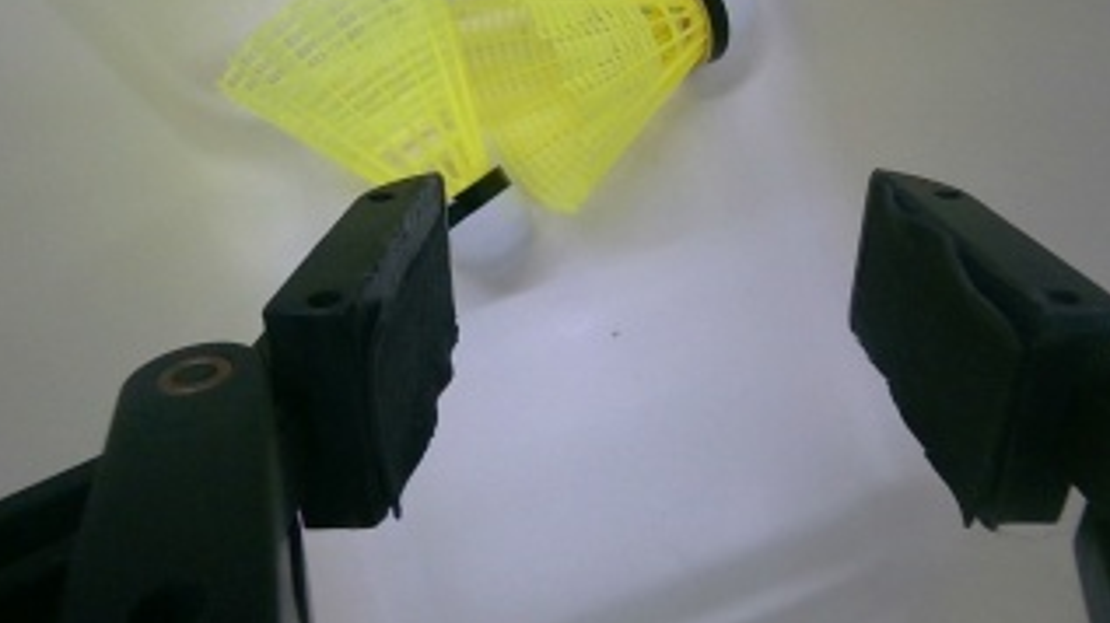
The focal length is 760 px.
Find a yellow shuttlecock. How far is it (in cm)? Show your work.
Pixel: (348, 71)
Opposite edges: (256, 112), (464, 60)
Size in pixels = sqrt((464 - 256)^2 + (112 - 60)^2) = 214 px
Real size: about 5.0 cm
Distance from the camera = focal length * real size / size in pixels = 760 * 5.0 / 214 = 17.8 cm
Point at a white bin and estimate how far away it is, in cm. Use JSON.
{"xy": [555, 554], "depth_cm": 21.2}
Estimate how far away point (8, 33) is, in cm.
22.8
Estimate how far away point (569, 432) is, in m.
0.215
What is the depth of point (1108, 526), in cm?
6.9
